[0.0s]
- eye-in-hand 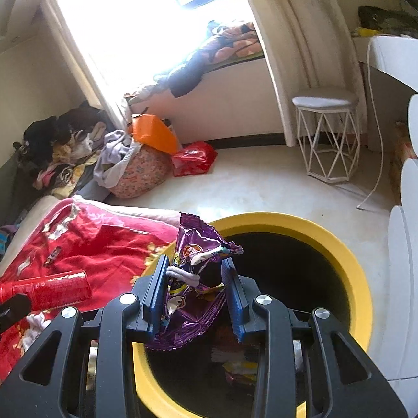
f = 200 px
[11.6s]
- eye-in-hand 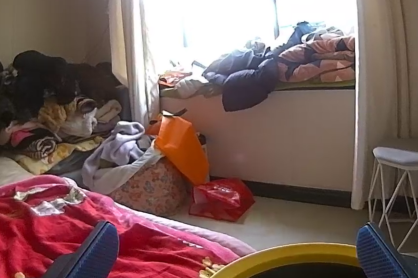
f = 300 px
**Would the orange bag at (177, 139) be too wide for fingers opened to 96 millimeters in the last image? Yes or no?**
Yes.

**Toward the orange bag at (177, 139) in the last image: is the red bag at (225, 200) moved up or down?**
Up.

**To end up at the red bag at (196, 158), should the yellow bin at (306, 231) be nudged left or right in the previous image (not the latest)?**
Left.

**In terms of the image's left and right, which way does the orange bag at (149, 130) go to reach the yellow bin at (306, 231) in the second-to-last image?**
Right.

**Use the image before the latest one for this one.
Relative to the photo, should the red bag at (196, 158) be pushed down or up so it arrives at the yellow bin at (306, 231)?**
Down.

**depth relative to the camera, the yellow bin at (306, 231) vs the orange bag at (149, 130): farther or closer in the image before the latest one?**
Closer.

